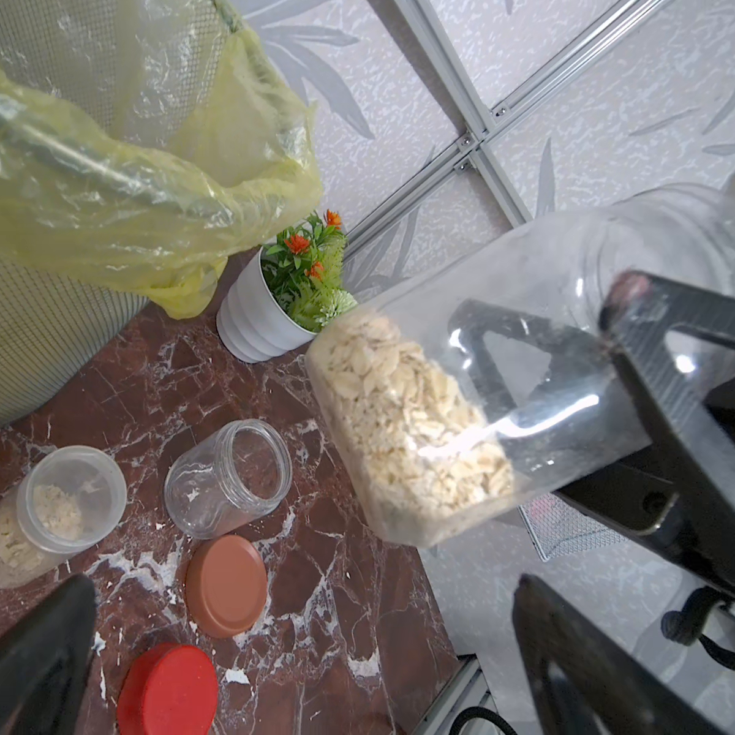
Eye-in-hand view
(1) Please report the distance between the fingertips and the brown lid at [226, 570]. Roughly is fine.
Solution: About 13 inches.
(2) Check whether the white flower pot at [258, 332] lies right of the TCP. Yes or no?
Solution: No
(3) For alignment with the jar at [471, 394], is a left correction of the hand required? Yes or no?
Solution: No
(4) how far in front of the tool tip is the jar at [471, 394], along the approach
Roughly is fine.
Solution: Estimated 1 inch.
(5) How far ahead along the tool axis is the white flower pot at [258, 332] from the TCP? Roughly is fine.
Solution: Roughly 16 inches ahead of the tips.
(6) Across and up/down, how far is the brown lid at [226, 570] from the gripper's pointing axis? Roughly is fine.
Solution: The in-plane displacement from the gripper axis to the brown lid at [226, 570] amounts to 3 inches to the left and 10 inches down.
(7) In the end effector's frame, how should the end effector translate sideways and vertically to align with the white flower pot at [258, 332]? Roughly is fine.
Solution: Go 2 inches to the left and 4 inches down.
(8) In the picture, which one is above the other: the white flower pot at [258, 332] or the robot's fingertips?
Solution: The white flower pot at [258, 332] appears above the robot's fingertips in the picture.
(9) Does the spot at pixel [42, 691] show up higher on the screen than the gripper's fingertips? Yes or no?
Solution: No.
